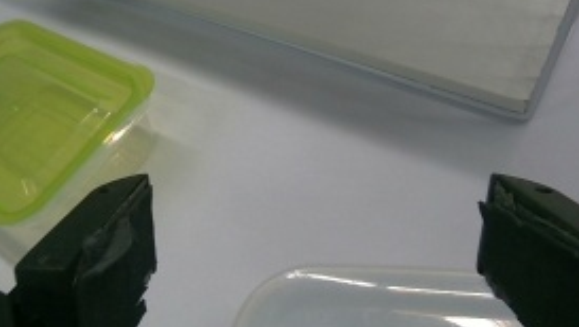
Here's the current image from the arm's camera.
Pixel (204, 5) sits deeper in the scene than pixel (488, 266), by 9.4 in.
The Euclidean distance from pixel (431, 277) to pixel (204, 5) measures 9.5 in.
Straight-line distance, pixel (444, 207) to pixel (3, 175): 9.2 in.
